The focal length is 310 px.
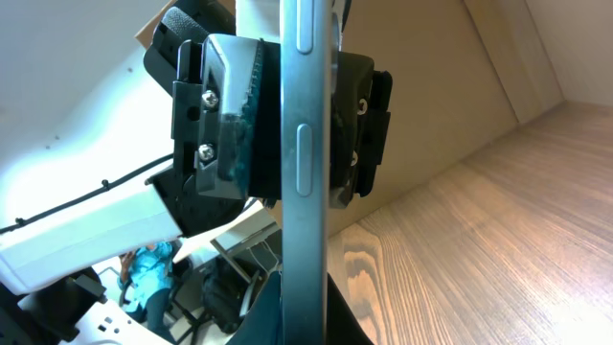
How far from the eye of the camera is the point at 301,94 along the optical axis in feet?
0.195

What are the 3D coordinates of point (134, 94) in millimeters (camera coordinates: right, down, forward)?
(-1163, -530, 2122)

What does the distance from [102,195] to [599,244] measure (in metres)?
0.594

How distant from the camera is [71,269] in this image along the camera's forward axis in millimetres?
269

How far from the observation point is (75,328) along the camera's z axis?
0.304 metres

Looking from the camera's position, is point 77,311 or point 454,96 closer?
point 77,311

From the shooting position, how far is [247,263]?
236.6 centimetres

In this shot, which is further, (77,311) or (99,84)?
(99,84)

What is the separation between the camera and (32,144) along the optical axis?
2210mm

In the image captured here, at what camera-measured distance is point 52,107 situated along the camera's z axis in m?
2.135

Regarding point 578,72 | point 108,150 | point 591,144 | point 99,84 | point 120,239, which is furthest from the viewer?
point 108,150

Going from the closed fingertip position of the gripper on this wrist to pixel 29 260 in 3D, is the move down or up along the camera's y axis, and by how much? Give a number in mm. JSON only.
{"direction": "down", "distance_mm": 41}

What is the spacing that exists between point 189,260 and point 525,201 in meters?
2.291

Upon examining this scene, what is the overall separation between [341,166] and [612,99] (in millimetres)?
780

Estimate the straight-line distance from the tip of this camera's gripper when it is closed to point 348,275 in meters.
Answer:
0.637

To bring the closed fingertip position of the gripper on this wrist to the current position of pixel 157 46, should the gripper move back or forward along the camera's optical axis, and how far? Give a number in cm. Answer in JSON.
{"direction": "forward", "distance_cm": 11.4}

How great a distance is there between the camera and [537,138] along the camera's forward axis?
0.677 m

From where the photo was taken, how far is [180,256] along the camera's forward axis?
2.044m

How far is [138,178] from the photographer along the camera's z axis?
24.0 cm

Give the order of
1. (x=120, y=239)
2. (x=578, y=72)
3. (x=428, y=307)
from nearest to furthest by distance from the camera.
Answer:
(x=120, y=239) < (x=428, y=307) < (x=578, y=72)

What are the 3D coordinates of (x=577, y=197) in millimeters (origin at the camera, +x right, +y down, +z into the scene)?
(442, 43, 497)

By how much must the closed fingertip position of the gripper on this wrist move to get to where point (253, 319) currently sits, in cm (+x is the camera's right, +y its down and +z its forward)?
(-1.0, -0.4, -3.1)

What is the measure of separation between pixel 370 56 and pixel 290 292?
2.357ft

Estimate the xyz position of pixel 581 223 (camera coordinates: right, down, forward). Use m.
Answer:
(0.415, 0.078, 0.458)

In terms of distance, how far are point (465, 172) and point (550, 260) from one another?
1.057 feet

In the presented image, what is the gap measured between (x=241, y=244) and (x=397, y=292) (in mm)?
1892

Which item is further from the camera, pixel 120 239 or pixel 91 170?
pixel 91 170
